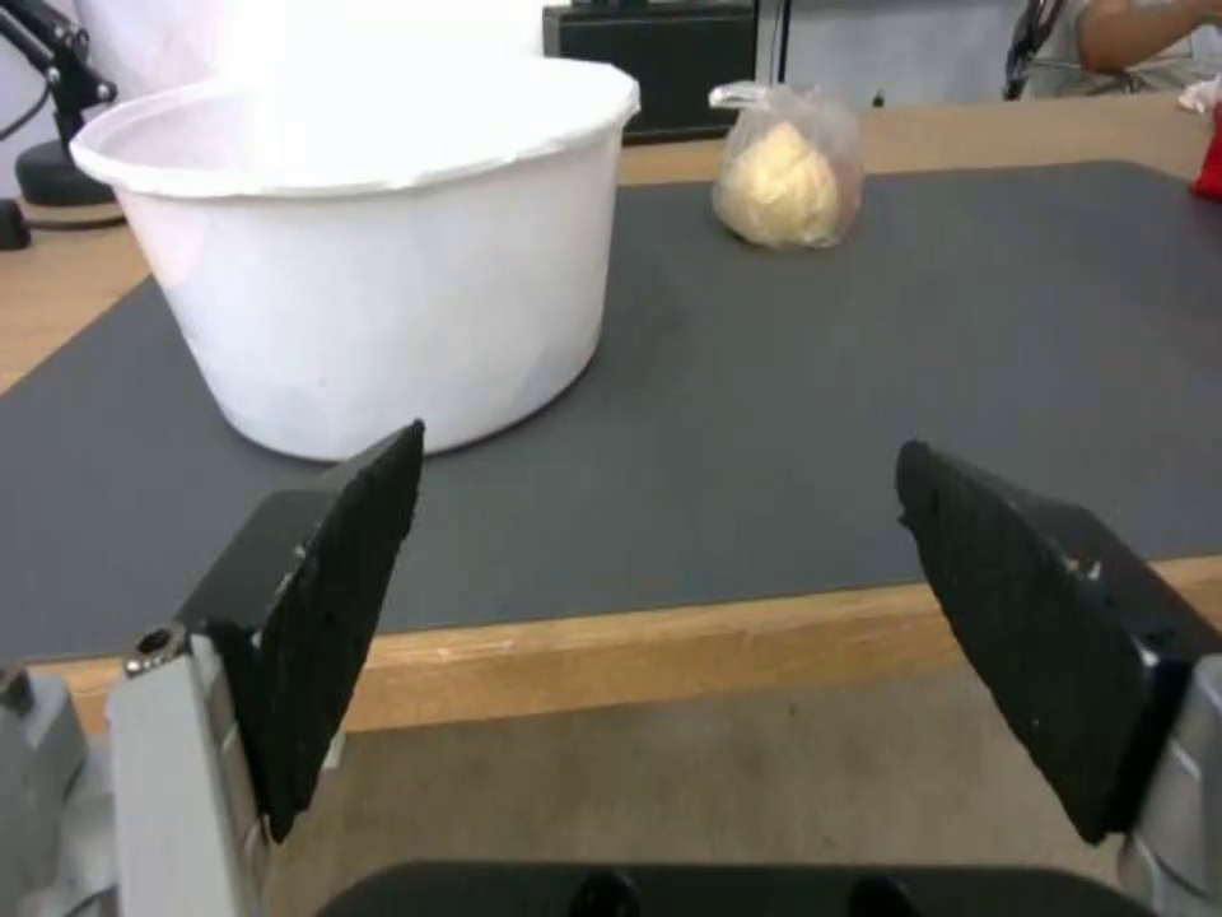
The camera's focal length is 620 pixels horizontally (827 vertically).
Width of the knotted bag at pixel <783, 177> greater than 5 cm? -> yes
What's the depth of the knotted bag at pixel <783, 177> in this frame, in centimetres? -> 38.1 cm
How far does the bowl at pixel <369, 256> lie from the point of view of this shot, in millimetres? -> 194 mm
